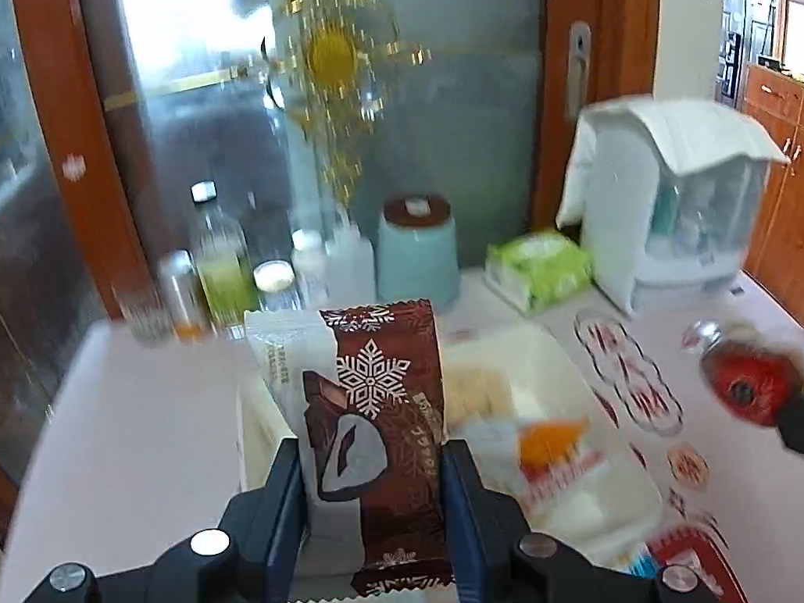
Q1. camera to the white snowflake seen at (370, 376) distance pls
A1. About 0.122 m.

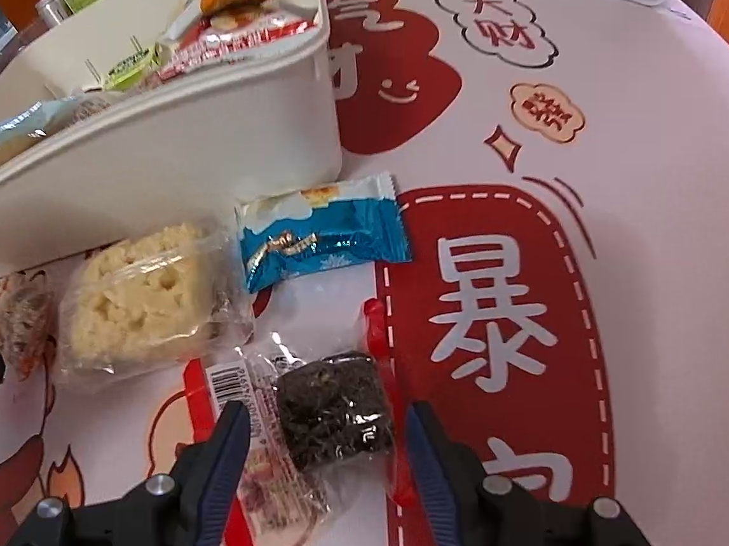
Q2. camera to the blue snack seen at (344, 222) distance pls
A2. About 0.157 m.

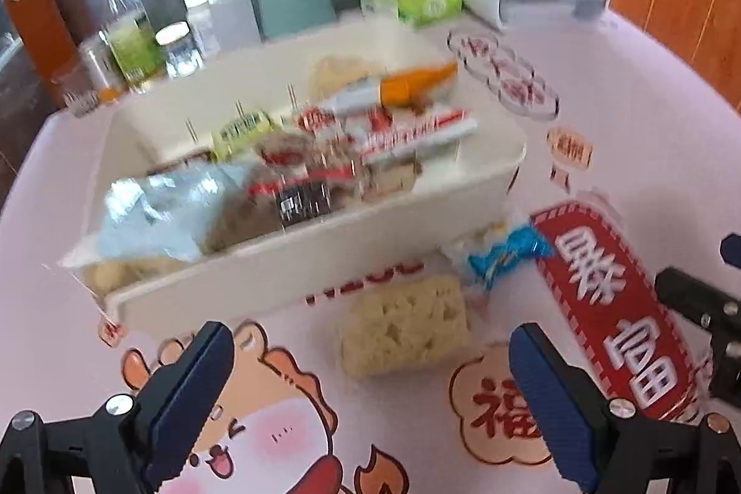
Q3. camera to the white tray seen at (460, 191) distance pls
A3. About 0.232 m.

